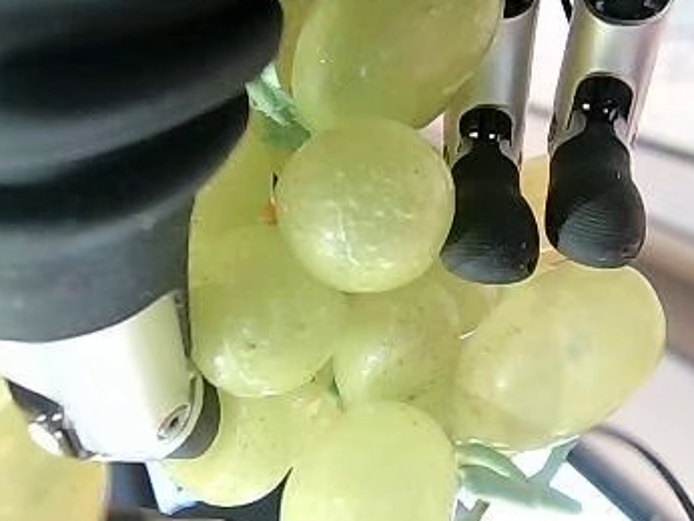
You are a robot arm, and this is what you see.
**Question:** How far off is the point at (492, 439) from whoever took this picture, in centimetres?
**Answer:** 14.0 cm.

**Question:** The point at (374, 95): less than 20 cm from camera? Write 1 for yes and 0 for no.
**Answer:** 1

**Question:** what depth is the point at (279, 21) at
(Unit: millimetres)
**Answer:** 70 mm.

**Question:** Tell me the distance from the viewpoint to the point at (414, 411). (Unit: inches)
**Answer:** 5.2 in.

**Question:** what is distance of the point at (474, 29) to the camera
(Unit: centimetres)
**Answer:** 10.7 cm.

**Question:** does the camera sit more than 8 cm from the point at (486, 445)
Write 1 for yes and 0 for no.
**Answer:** 1

